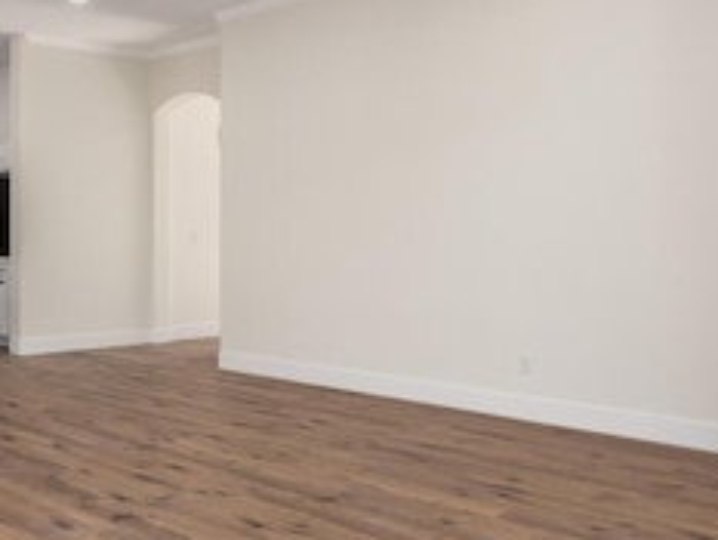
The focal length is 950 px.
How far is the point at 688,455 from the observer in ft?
17.1

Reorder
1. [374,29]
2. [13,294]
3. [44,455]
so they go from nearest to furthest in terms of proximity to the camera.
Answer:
1. [44,455]
2. [374,29]
3. [13,294]

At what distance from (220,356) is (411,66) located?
9.74 feet

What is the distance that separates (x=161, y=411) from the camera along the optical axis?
5.91 m

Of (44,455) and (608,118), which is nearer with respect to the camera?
(44,455)

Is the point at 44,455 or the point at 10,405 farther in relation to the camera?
the point at 10,405

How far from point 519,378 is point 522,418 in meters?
0.24

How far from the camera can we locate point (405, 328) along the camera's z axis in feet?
21.4

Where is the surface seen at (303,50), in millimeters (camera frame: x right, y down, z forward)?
(-442, -1644, 7070)

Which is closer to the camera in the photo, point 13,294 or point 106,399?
point 106,399

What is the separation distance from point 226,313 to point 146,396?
144 cm

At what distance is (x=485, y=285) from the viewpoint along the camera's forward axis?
610cm

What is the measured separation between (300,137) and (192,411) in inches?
91.5

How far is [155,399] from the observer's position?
6.32m

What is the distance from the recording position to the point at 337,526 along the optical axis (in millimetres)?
3799

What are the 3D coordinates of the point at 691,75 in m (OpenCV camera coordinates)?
(1.70, -1.03, 5.31)

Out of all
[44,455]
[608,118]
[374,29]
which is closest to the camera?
[44,455]

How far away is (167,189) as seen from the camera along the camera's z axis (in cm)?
916

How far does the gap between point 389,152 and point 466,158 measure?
2.04ft

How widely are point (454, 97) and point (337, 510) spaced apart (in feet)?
10.3

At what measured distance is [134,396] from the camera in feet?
21.0

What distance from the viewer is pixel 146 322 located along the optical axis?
9.13 metres

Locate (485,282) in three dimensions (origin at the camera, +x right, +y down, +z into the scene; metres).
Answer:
(0.74, 0.07, 6.10)
